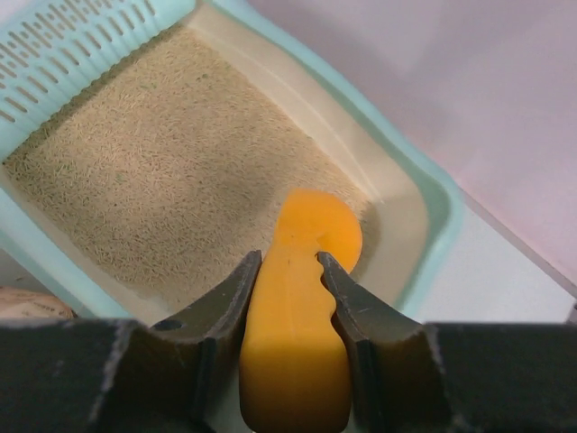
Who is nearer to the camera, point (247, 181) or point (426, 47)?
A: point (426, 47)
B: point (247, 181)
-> A
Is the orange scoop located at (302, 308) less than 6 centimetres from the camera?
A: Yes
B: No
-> B
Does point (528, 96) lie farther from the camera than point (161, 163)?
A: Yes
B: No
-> B
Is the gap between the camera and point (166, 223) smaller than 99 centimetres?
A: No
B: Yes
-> B
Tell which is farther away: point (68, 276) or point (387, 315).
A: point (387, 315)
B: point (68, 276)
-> B
